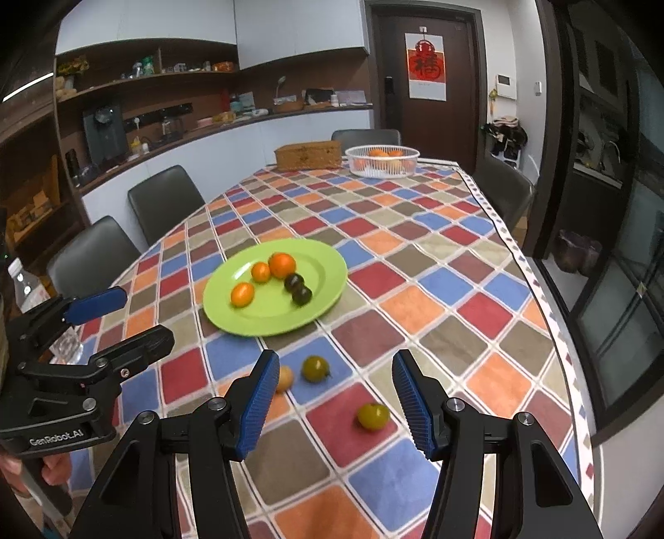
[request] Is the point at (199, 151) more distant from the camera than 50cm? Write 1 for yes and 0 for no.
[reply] 1
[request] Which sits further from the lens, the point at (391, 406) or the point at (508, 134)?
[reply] the point at (508, 134)
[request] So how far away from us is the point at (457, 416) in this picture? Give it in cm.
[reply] ~6.9cm
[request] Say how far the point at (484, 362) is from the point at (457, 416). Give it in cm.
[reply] ~22.4cm
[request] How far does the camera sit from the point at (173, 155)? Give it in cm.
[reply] ~102.3cm
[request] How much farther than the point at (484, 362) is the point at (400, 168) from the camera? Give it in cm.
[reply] ~49.2cm
